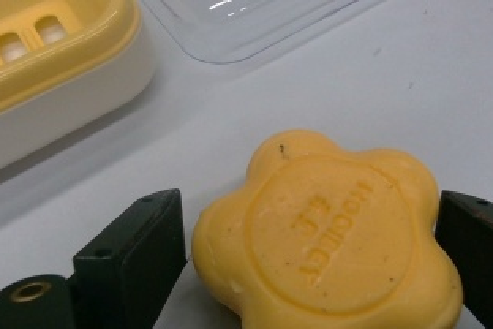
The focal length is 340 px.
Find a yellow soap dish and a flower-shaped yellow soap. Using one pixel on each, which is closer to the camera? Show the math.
Yellow soap dish: at (49, 59), depth ≈ 10.2 cm
Flower-shaped yellow soap: at (319, 257), depth ≈ 7.3 cm
Compare the depths: 7.3 < 10.2
Closer to the camera: flower-shaped yellow soap
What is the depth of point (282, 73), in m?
0.14
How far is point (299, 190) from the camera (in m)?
0.08
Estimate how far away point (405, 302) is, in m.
0.07
